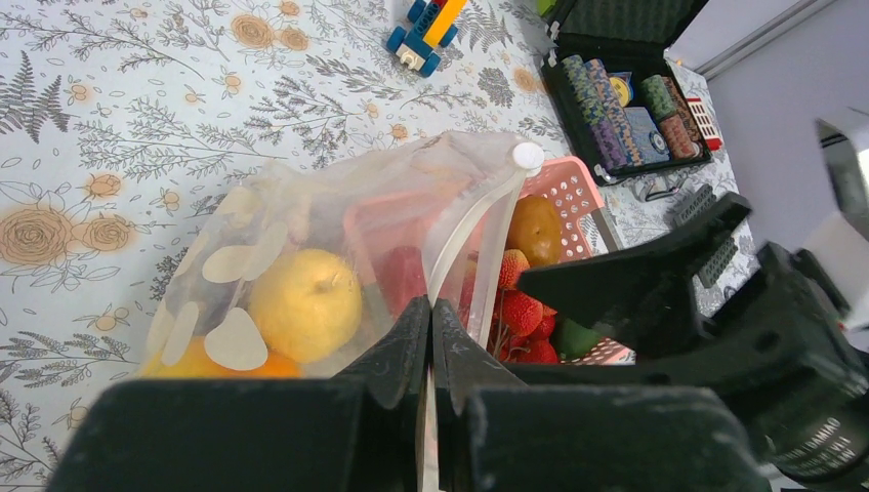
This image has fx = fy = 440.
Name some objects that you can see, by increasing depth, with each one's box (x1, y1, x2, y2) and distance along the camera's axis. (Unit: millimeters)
- yellow fruit: [248, 249, 362, 364], 266 mm
- colorful toy car: [386, 0, 467, 77], 467 mm
- brown fruit: [506, 196, 562, 266], 469 mm
- pink plastic basket: [344, 157, 631, 364], 502 mm
- poker chip: [640, 75, 677, 121], 707 mm
- poker chip: [662, 77, 702, 142], 723 mm

